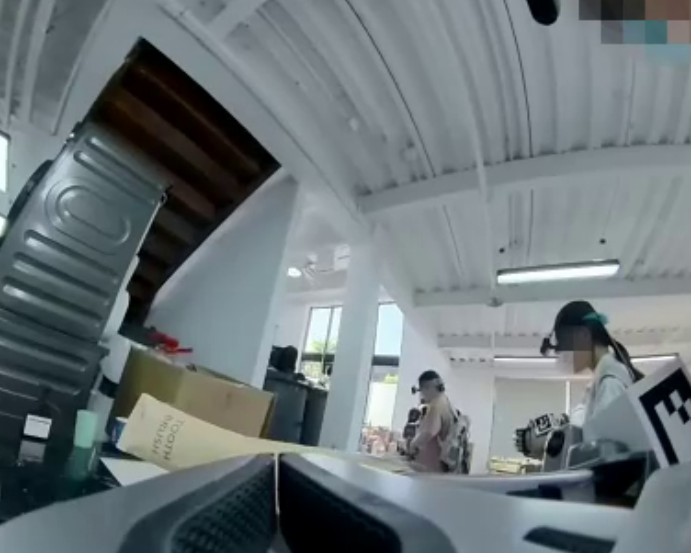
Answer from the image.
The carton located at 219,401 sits 91.4 cm from the camera.
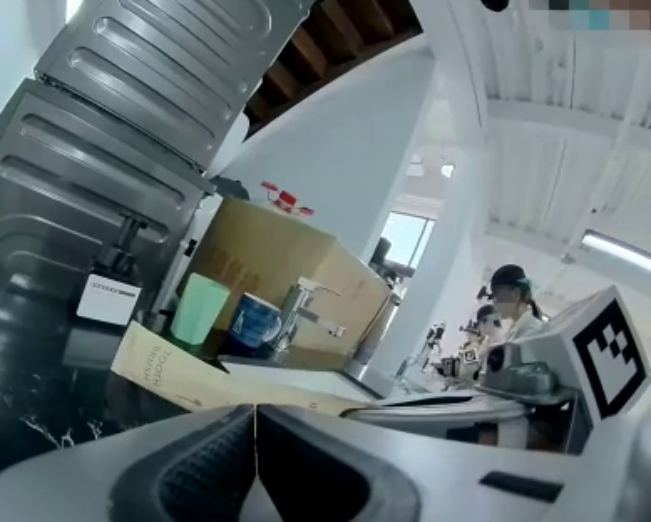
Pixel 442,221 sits 192.5 cm from the camera.
